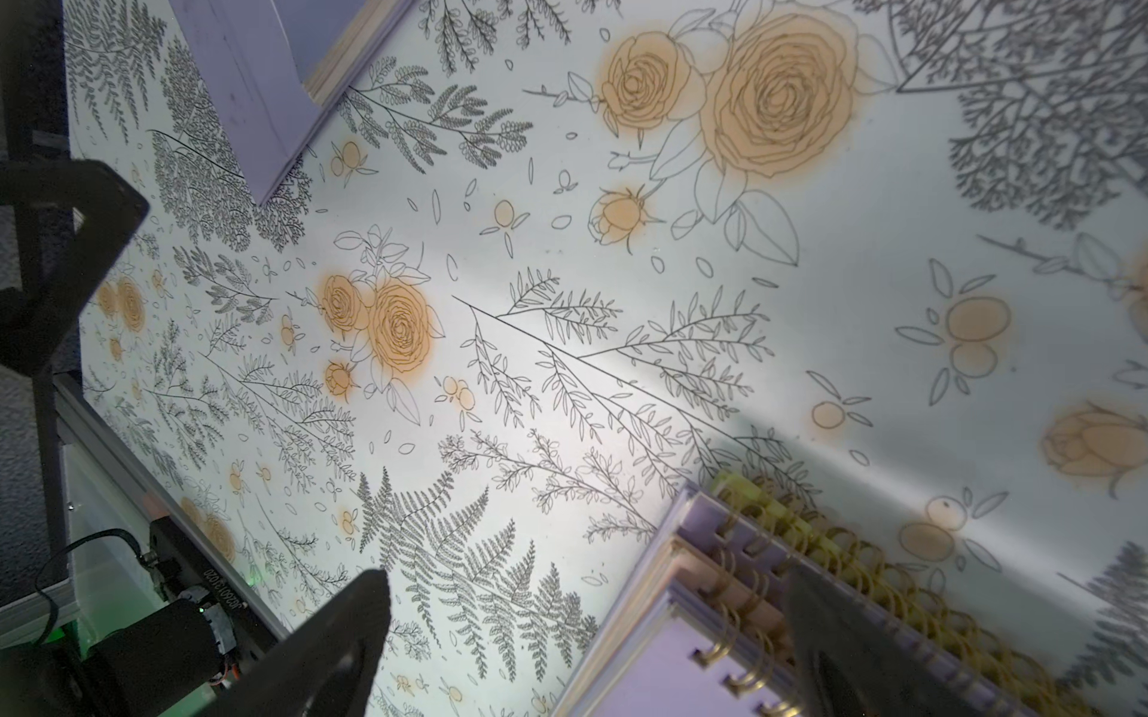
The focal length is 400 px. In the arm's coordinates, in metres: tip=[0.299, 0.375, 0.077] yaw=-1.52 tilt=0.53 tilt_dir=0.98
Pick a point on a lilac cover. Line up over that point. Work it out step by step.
Lilac cover: at (233, 31)
Spot straight below the gripper: (652, 481)
Offset right in the picture ~ -0.221 m
Offset up in the picture ~ 0.187 m
Picture right, in the arm's axes = (cos(yaw), sin(yaw)) = (cos(-1.52), sin(-1.52)) = (0.051, -0.999)
Picture up, in the arm's axes = (-sin(yaw), cos(yaw)) = (0.999, 0.051)
Move = offset right * picture right + offset up * picture up = -0.221 * (0.051, -0.999) + 0.187 * (0.999, 0.051) = (0.176, 0.230) m
Target = tip + move = (0.299, 0.375) + (0.176, 0.230) = (0.475, 0.605) m
Distance to move = sqrt(0.176**2 + 0.230**2) = 0.290 m
Already lined up (within 0.02 m)? 0.290 >= 0.02, so no
